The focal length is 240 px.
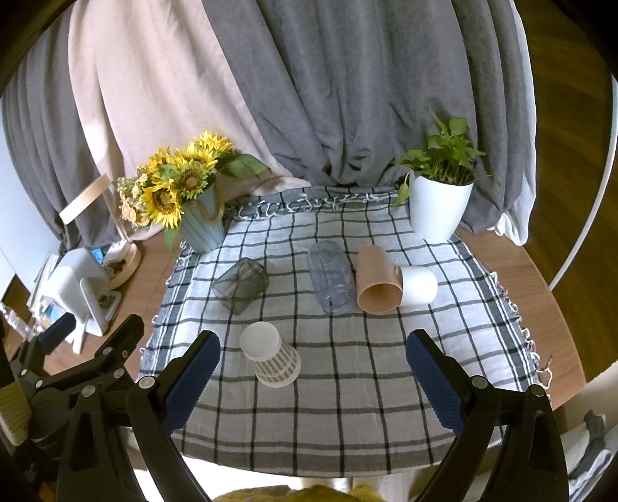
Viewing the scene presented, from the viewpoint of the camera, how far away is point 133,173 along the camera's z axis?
1.650 feet

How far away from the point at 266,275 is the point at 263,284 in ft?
0.057

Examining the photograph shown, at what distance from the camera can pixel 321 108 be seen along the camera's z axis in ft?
1.457

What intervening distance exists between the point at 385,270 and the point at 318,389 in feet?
0.670

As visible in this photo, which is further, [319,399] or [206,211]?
[206,211]

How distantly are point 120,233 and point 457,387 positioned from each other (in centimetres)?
87.8

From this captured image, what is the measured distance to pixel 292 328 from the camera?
1.254 ft

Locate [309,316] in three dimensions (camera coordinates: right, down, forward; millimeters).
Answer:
(-4, 89, 395)

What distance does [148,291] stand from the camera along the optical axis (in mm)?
490

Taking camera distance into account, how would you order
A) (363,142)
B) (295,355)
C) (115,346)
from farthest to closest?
(363,142) → (295,355) → (115,346)

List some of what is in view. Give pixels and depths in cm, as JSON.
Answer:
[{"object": "patterned paper cup", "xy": [270, 356], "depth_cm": 26.2}, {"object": "checked cloth", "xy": [347, 386], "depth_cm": 30.2}]

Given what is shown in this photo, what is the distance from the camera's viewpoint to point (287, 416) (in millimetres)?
280

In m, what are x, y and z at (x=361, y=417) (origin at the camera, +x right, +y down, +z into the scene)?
(0.067, 0.205, 0.267)

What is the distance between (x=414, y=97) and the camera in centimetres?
39.8

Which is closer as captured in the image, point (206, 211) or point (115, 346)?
point (115, 346)

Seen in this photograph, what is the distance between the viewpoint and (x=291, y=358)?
1.000 feet

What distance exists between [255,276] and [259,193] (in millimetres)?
310

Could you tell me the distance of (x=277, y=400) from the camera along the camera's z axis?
298 mm
